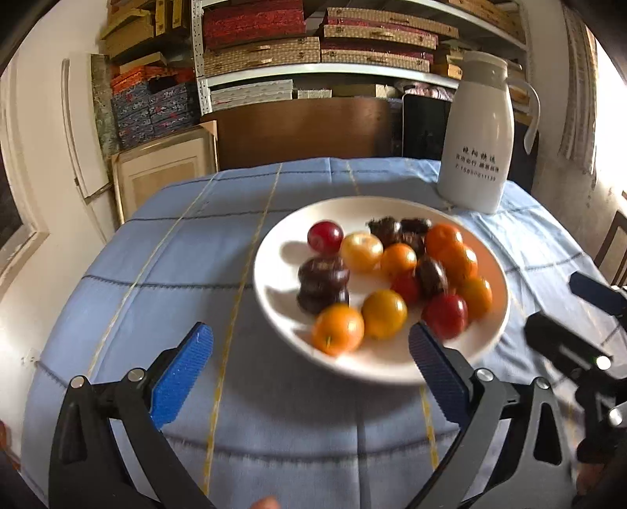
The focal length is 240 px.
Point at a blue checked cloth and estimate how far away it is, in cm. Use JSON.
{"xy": [165, 251], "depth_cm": 30.4}
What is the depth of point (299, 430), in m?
0.14
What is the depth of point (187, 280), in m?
0.26
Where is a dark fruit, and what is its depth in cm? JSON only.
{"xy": [323, 284], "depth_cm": 18.2}
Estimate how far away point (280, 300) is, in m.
0.21
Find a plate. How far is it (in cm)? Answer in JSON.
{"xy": [274, 298], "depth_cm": 20.3}
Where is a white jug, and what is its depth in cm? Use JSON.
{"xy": [476, 133], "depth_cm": 28.6}
